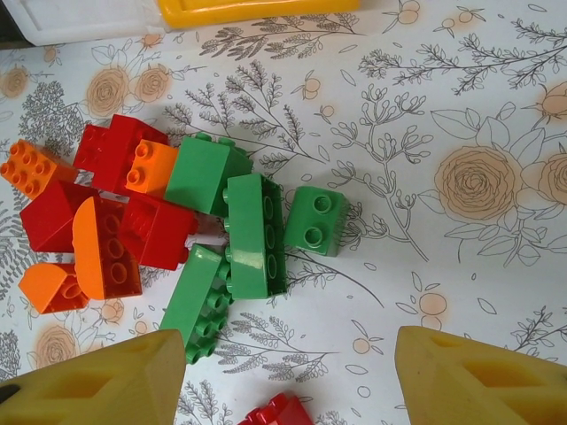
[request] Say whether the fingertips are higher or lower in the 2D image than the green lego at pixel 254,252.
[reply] Lower.
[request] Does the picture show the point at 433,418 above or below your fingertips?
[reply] Below.
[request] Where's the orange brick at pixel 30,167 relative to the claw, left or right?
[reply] Left.
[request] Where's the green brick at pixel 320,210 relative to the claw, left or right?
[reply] Right.
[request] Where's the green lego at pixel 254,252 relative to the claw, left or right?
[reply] Left.
